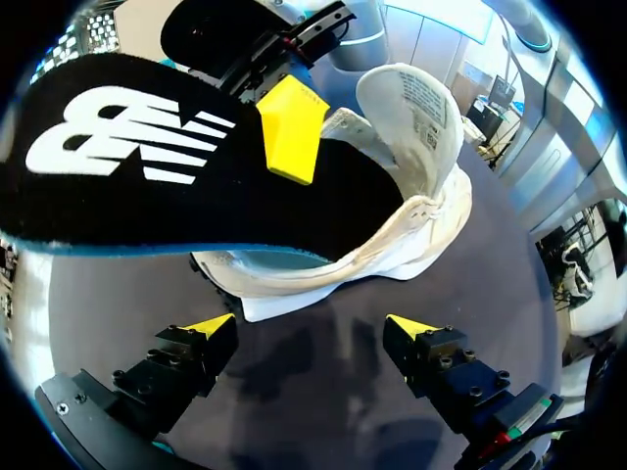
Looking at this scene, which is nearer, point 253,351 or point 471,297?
point 253,351

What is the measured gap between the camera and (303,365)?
6.01 inches

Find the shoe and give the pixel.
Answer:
(431, 225)

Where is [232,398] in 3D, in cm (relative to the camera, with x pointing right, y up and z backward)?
(-6.9, -13.9, -13.3)

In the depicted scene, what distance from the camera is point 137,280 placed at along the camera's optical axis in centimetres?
17.3

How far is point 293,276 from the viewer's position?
0.102m

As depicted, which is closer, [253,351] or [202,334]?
[202,334]

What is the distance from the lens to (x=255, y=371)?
14.7 cm

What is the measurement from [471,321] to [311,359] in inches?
7.20

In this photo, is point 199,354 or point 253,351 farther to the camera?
point 253,351

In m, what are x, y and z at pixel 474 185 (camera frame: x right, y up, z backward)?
(0.283, 0.095, -0.269)

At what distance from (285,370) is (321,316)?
58mm

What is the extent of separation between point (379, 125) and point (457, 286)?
189 mm

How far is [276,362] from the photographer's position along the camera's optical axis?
15.3cm

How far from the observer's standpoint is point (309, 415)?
0.429ft

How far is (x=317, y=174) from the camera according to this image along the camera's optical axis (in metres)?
0.080

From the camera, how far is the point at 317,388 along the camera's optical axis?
143 millimetres

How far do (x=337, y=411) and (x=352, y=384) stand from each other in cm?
3.0
